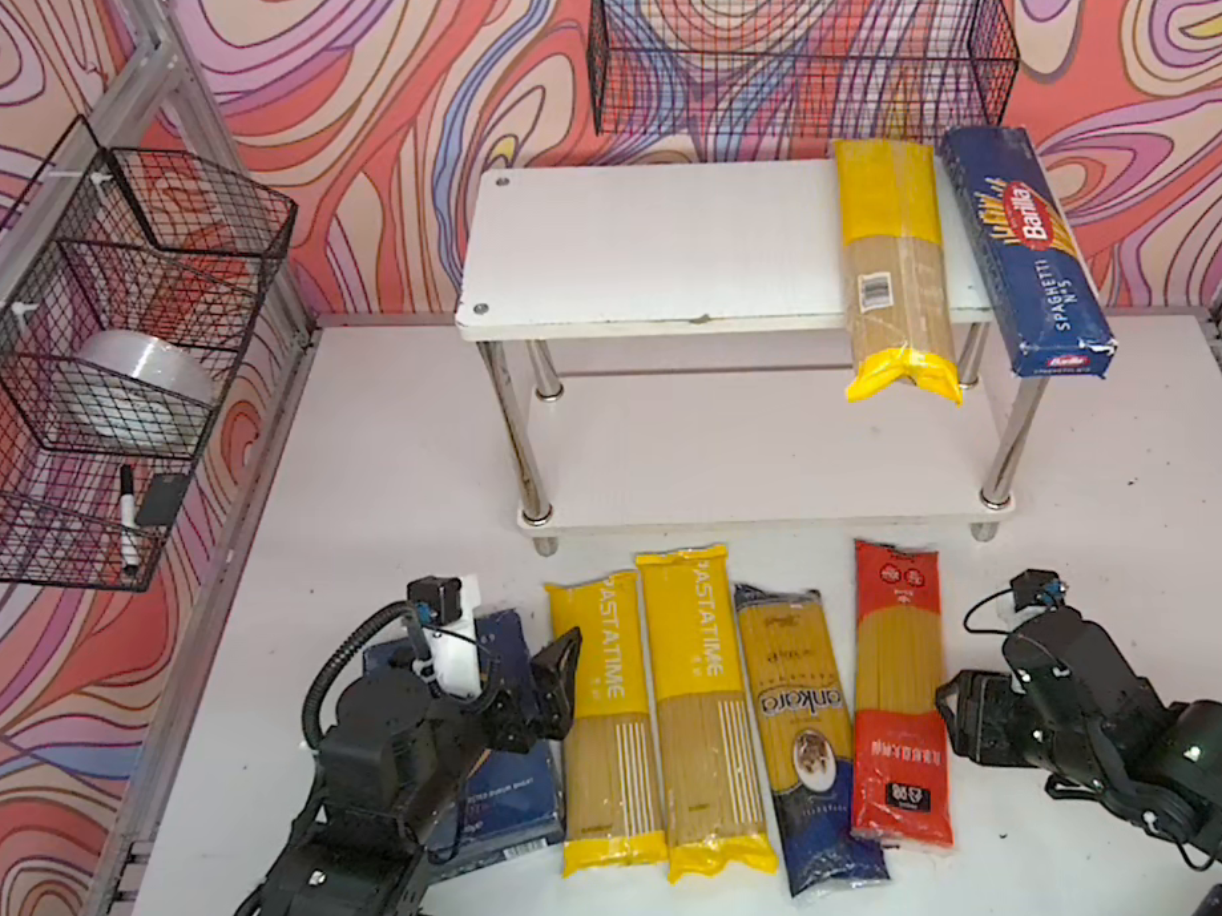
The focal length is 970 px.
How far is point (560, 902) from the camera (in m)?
0.809
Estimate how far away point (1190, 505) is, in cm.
106.0
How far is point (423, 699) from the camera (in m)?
0.617
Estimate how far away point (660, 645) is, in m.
0.936
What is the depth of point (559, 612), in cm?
96.0
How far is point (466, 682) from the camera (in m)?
0.705
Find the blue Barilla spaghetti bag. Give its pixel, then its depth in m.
(1060, 338), 0.689 m
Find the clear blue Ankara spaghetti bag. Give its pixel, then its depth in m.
(829, 826), 0.818 m
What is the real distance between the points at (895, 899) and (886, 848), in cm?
3.9
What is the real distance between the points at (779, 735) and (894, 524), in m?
0.240
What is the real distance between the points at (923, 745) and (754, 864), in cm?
18.2
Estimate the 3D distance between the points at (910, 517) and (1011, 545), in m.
0.130
